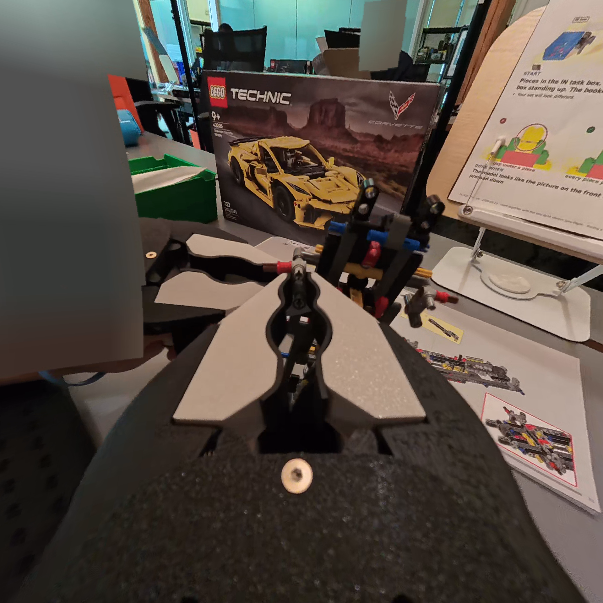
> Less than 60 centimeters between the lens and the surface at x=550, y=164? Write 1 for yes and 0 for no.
1
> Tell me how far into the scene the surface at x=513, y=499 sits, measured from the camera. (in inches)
The z-distance from the camera to the surface at x=513, y=499 is 1.9 inches.
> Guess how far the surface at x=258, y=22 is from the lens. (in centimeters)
Along the camera's viewing axis, the surface at x=258, y=22 is 393.0 centimeters out.
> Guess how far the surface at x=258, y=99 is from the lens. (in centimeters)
In camera coordinates, the surface at x=258, y=99 has a depth of 41.1 centimeters.
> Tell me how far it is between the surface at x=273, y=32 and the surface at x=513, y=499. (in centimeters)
The distance separating the surface at x=273, y=32 and the surface at x=513, y=499 is roughly 561.8 centimeters.
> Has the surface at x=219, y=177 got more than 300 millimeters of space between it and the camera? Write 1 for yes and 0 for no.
1
